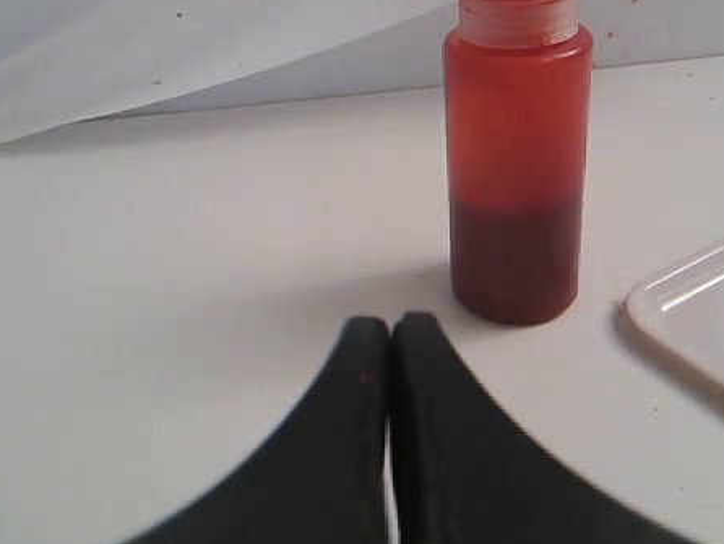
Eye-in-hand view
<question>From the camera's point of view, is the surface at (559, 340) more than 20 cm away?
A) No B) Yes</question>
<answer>B</answer>
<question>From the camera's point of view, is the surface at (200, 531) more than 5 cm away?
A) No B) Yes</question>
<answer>B</answer>
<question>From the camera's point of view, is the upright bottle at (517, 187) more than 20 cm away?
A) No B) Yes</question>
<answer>B</answer>
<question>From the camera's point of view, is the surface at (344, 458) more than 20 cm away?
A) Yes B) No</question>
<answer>B</answer>
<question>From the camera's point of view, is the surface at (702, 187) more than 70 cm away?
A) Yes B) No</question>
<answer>B</answer>
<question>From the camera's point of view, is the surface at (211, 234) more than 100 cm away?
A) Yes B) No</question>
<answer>B</answer>
